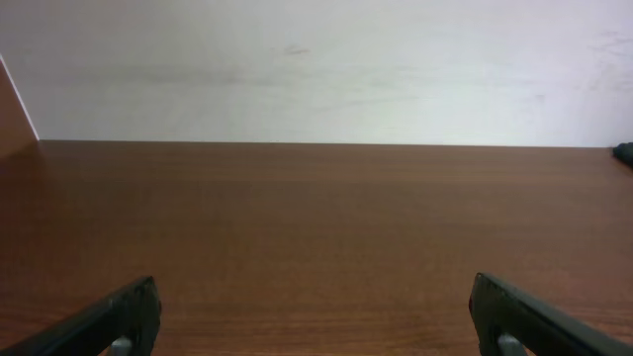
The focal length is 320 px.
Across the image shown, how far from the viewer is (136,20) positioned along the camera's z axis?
53.1cm

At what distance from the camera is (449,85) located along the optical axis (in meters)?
0.58

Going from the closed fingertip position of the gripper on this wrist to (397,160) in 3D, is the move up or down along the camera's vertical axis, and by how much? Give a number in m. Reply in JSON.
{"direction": "up", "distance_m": 0.065}

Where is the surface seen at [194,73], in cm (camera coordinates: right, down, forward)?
(-22.1, -18.7, 57.2)

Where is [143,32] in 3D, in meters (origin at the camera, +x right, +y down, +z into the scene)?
(-0.295, -0.248, 0.540)

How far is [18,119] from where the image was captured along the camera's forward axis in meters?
0.59

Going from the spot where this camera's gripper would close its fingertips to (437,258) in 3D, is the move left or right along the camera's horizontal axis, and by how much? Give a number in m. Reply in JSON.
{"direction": "right", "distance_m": 0.133}

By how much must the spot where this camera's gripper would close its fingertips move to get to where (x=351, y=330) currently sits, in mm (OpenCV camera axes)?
(30, 97, 180)

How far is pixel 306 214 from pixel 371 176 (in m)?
0.15

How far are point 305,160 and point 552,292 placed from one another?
38.5 centimetres

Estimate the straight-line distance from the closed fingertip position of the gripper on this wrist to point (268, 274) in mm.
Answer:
250

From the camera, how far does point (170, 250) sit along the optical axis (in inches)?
14.16

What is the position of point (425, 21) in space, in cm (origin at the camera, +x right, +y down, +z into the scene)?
(17.8, -25.9, 52.5)

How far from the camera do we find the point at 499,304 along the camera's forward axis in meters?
0.08

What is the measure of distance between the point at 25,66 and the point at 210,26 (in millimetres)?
349

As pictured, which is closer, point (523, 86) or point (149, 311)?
point (149, 311)

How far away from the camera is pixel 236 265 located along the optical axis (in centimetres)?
34.1

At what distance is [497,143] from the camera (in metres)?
0.63

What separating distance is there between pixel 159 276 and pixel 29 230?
0.665ft

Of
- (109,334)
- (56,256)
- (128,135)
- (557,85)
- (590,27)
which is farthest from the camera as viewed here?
(128,135)

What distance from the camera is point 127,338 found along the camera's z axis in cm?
8.2

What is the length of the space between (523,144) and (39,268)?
776mm

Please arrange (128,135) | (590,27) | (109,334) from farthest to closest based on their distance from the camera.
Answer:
(128,135)
(590,27)
(109,334)

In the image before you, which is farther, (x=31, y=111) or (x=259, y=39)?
(x=31, y=111)

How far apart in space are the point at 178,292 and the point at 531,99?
648 mm

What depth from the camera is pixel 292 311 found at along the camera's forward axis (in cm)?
29.1
